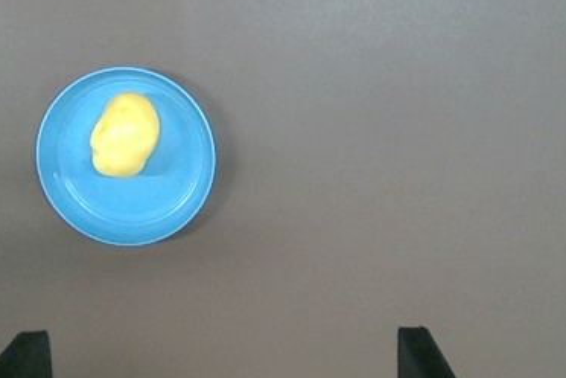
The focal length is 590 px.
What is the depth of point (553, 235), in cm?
67.5
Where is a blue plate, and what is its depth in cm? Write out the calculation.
Pixel: (140, 209)
Opposite edges: (37, 156), (215, 156)
Size in pixels = 215 - 37 = 178 px
True size ≈ 19.7 cm
Distance from the camera = focal length * true size / size in pixels = 590 * 19.7 / 178 = 65.3 cm
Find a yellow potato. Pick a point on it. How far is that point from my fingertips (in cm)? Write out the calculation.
Where the fingertips would meet: at (225, 339), depth ≈ 16.4 cm
Yellow potato: at (127, 130), depth ≈ 60.5 cm
Forward = object depth - fingertip depth = 60.5 - 16.4 = 44.1 cm
Right of the fingertips ≈ -13.0 cm
Down from the fingertips ≈ -5.4 cm
Distance = sqrt(forward^2 + right^2 + down^2) = sqrt(44.1^2 + (-13.0)^2 + (-5.4)^2) = 46.3 cm
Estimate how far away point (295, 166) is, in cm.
67.1
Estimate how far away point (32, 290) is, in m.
0.694
